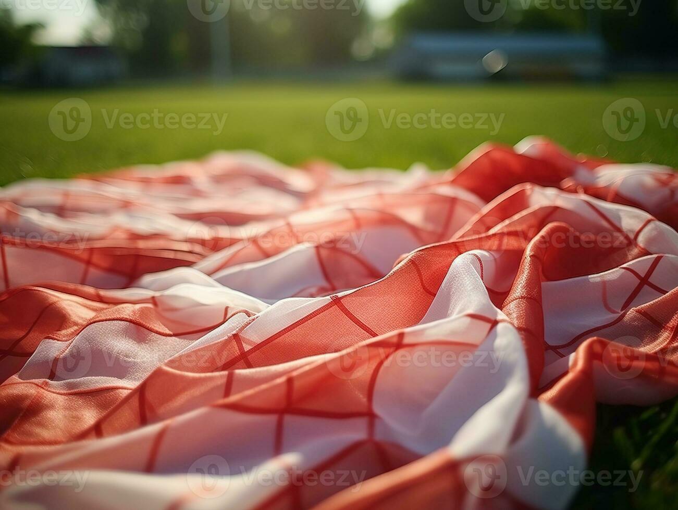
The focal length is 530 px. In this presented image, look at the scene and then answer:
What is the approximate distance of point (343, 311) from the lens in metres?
0.90

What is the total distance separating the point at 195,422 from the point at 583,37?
34084 millimetres

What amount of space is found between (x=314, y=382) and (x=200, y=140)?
14.4 ft

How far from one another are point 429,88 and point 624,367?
1948 cm

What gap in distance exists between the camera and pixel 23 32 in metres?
15.3

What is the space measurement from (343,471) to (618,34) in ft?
108

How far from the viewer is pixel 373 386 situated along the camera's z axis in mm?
751

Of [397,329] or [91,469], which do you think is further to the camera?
[397,329]

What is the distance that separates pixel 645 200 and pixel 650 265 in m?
0.34

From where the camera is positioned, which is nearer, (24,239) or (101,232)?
(24,239)

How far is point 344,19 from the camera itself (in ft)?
128

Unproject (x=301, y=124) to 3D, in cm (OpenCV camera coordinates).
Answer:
(-45, -158, 645)

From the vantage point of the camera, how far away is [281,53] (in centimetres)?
3916

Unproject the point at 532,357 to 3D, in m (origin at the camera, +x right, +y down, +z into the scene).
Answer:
(0.28, 0.15, 0.76)

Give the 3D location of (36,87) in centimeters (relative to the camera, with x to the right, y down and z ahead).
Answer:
(-1230, -682, 2166)

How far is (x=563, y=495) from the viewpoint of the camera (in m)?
0.60

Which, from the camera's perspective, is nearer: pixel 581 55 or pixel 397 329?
pixel 397 329

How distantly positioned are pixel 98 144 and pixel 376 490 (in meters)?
4.44

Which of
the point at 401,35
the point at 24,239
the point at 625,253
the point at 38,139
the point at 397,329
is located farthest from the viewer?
the point at 401,35

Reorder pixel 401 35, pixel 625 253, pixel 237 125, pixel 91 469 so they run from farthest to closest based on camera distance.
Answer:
pixel 401 35
pixel 237 125
pixel 625 253
pixel 91 469

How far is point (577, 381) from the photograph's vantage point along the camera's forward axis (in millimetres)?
711

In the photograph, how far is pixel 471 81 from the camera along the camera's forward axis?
2636 cm

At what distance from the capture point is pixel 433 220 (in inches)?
54.1
